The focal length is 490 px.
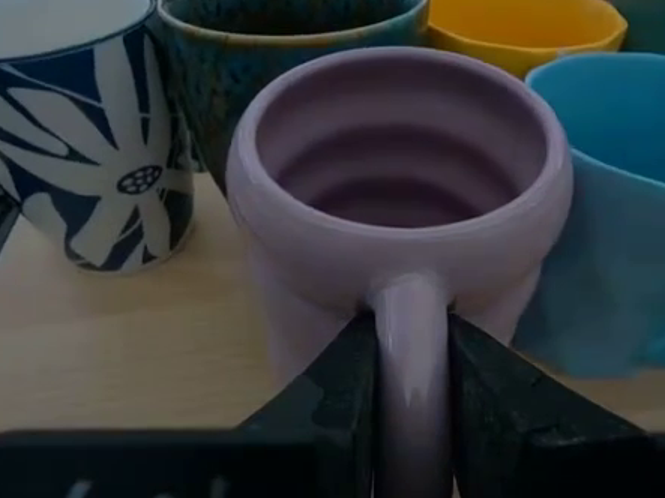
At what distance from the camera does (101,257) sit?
0.23 meters

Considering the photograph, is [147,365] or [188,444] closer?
[188,444]

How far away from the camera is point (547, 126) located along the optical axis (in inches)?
4.66

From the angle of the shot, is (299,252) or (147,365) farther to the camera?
(147,365)

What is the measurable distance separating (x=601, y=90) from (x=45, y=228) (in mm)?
228

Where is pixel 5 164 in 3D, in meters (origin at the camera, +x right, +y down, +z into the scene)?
(-0.121, -0.031, 0.188)

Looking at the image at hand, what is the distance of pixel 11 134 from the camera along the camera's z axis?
0.18 metres

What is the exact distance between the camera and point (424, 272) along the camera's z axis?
100 mm

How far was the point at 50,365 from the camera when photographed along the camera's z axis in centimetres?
20.7

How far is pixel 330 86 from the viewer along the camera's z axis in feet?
0.46

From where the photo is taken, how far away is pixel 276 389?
0.19m

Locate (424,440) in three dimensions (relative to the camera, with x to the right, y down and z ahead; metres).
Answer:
(0.016, 0.034, 0.086)

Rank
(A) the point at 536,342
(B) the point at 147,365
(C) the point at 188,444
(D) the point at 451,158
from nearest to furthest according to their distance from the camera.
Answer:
(C) the point at 188,444
(D) the point at 451,158
(A) the point at 536,342
(B) the point at 147,365

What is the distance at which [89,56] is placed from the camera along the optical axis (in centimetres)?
16.6

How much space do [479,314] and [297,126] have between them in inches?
2.84

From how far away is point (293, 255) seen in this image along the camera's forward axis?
10.7 cm

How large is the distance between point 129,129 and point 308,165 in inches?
3.23

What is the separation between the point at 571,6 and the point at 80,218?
23.3 cm

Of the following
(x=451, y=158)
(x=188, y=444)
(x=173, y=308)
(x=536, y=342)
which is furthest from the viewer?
(x=173, y=308)

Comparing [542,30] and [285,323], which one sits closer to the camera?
[285,323]

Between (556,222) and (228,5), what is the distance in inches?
6.58

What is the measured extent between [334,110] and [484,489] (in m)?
0.11

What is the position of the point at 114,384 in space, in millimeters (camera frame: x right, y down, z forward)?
(-86, 54, 199)
